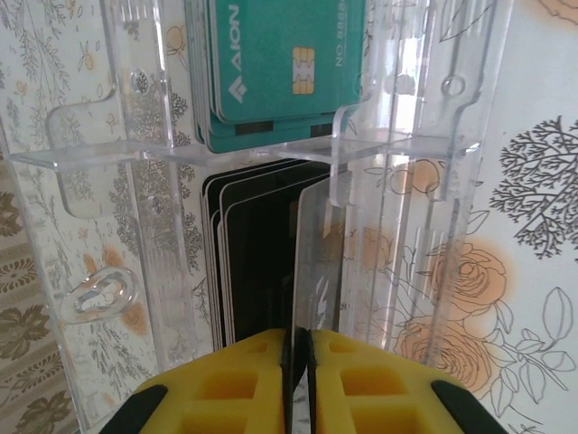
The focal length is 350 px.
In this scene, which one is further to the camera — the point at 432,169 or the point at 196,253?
the point at 196,253

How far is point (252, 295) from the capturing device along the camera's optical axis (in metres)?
0.096

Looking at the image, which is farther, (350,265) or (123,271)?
(123,271)

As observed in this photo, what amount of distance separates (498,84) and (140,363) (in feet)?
1.059

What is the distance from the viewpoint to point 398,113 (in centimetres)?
12.9

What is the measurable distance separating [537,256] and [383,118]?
0.072 meters

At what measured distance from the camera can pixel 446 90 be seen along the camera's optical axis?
119 millimetres

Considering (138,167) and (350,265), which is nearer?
(350,265)

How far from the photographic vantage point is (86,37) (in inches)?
8.22

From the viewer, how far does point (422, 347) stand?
154 millimetres

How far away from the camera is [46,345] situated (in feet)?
1.428

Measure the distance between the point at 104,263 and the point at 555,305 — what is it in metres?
0.292

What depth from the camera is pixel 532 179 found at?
0.373ft

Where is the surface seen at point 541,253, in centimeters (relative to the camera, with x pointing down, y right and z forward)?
(1.2, 8.5, 11.9)

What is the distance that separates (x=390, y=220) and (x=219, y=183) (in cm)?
8.2

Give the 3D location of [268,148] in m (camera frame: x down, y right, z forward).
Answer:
(-0.018, -0.006, 0.091)

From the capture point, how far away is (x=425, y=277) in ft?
0.469

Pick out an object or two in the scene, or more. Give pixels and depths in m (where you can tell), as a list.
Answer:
- black cards (257, 261): 0.094 m
- clear tray (135, 154)
- teal cards (280, 63): 0.083 m
